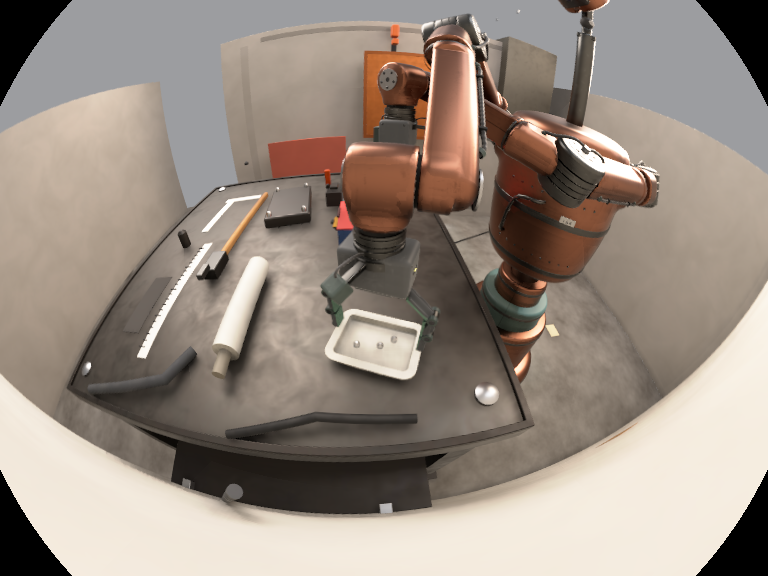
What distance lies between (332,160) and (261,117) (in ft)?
2.71

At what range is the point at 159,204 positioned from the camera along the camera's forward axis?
224.5 centimetres

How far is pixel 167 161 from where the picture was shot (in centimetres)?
223.6

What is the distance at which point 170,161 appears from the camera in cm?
229.8

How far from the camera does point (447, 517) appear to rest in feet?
0.62

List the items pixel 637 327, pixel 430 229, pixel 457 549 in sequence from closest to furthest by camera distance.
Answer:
pixel 457 549 < pixel 430 229 < pixel 637 327

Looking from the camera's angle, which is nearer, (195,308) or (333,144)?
(195,308)

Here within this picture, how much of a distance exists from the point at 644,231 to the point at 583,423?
1.51 m

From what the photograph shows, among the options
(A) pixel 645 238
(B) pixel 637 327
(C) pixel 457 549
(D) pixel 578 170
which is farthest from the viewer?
(B) pixel 637 327

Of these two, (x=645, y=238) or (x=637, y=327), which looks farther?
(x=637, y=327)

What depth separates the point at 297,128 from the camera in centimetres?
191.9

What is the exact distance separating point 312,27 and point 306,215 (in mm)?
2022

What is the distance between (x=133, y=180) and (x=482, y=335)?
350.4 centimetres

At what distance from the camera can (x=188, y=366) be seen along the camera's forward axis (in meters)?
0.39

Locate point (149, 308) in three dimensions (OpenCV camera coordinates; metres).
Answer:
(-0.640, 0.056, 0.490)

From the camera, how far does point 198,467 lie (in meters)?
0.40

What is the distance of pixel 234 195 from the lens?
1.04 meters

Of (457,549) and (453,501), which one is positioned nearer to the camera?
(457,549)

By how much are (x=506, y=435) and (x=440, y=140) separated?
429mm

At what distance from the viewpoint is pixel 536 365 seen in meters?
1.30

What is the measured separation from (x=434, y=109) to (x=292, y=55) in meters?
2.31

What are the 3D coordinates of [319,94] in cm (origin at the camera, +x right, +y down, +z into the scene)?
(-56.0, -167.9, 172.9)

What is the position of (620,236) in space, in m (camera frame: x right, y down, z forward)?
(1.995, -0.434, 1.473)
